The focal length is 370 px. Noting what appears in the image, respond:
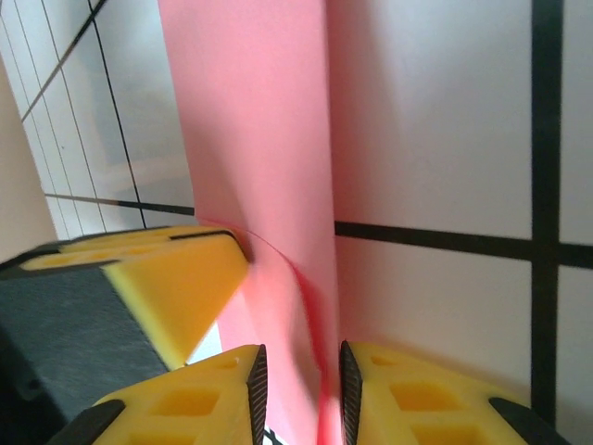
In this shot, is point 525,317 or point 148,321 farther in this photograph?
point 148,321

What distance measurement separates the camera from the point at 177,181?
16.2 cm

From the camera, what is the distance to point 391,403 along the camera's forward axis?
0.062m

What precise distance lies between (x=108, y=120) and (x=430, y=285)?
20.5cm

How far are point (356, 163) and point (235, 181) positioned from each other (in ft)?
0.164

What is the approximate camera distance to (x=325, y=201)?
9.2cm

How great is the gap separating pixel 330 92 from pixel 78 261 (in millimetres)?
83

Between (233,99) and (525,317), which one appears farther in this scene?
(233,99)

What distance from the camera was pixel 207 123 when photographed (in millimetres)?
127

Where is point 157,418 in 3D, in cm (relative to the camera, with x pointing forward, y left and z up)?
(5.9, 2.3, -3.1)

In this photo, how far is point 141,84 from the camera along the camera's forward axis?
163mm

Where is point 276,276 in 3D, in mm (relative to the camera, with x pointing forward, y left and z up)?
(115, 6, -16)

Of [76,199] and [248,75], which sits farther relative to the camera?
[76,199]

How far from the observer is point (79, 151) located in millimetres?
288

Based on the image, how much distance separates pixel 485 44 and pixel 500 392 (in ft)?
0.192

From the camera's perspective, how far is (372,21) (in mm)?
72

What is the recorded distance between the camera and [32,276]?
0.304 feet

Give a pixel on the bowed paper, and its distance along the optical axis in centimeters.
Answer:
(258, 139), 10.6 centimeters
